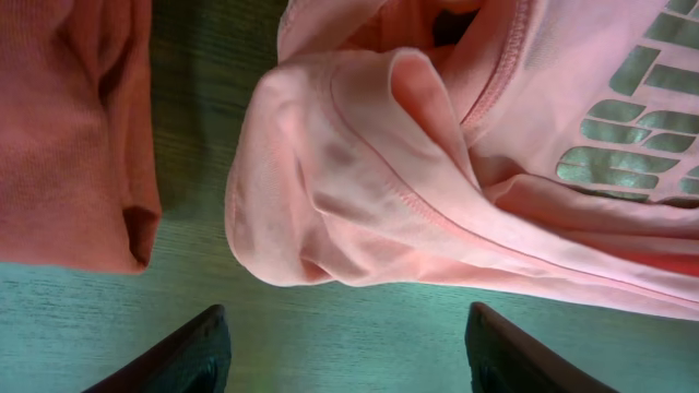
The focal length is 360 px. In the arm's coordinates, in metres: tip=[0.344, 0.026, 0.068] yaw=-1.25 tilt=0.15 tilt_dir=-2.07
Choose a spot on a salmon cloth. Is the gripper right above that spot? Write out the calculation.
Salmon cloth: pixel (79, 189)
Going straight down, the gripper lands at: (330, 178)
Offset right in the picture ≈ -0.083 m
Offset up in the picture ≈ 0.019 m (measured in the arm's xy plane; from this camera angle, the point appears below the landing spot)
Picture right, in the arm's axes = (cos(yaw), sin(yaw)) = (cos(-1.25), sin(-1.25)) = (0.315, -0.949)
Picture up, in the arm's axes = (-sin(yaw), cos(yaw)) = (0.949, 0.315)
Move = offset right × picture right + offset up × picture up = -0.083 × (0.315, -0.949) + 0.019 × (0.949, 0.315) = (-0.008, 0.085) m
Goal = tip + move = (0.344, 0.026) + (-0.008, 0.085) = (0.336, 0.111) m
Length of the move = √((-0.008)² + 0.085²) = 0.085 m
Lined up (within 0.02 m)? 0.085 ≥ 0.02, so no
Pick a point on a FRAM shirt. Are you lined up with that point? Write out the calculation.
FRAM shirt: pixel (559, 83)
Going straight down, the gripper lands at: (330, 178)
Offset right in the picture ≈ 0.091 m
Offset up in the picture ≈ 0.043 m
Picture right, in the arm's axes = (cos(yaw), sin(yaw)) = (cos(-1.25), sin(-1.25)) = (0.315, -0.949)
Picture up, in the arm's axes = (-sin(yaw), cos(yaw)) = (0.949, 0.315)
Move = offset right × picture right + offset up × picture up = 0.091 × (0.315, -0.949) + 0.043 × (0.949, 0.315) = (0.069, -0.073) m
Goal = tip + move = (0.344, 0.026) + (0.069, -0.073) = (0.413, -0.047) m
Length of the move = √(0.069² + (-0.073)²) = 0.100 m
Lined up (within 0.02 m)? 0.100 ≥ 0.02, so no
